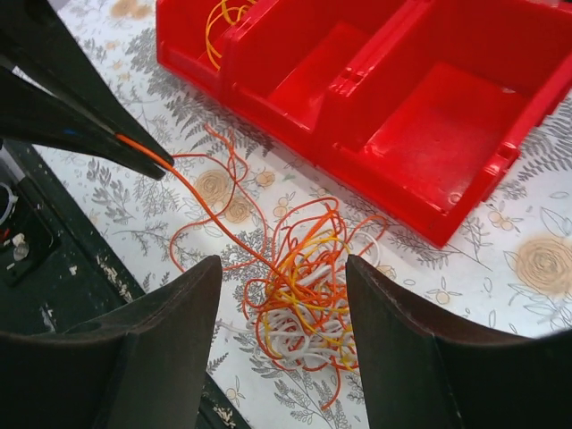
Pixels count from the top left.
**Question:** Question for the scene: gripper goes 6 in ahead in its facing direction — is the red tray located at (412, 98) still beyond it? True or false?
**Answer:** True.

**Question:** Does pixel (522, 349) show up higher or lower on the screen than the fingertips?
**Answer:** Lower.

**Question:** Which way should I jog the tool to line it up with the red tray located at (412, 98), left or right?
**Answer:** Right.

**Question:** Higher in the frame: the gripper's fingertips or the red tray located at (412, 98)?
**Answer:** The red tray located at (412, 98).

